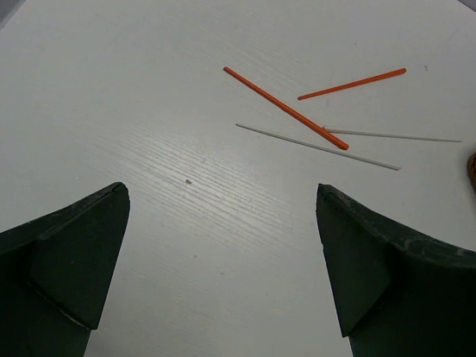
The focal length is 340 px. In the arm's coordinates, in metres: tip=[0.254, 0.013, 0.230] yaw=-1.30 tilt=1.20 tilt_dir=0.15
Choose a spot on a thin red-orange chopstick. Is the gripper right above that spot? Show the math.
Thin red-orange chopstick: at (297, 115)
Spot straight below the gripper: (163, 227)
Gap right in the image ≈ 0.156 m
Gap up in the image ≈ 0.141 m
Image right, in the arm's axes = (cos(yaw), sin(yaw)) = (cos(-1.30), sin(-1.30)) = (0.267, -0.964)
Image up, in the arm's axes = (-sin(yaw), cos(yaw)) = (0.964, 0.267)
Move = gap right * image right + gap up * image up = 0.156 * (0.267, -0.964) + 0.141 * (0.964, 0.267) = (0.178, -0.113) m
Goal = tip + move = (0.254, 0.013) + (0.178, -0.113) = (0.432, -0.100) m
Length of the move = sqrt(0.178^2 + (-0.113)^2) = 0.211 m
Lined up (within 0.02 m)? 0.211 >= 0.02, so no
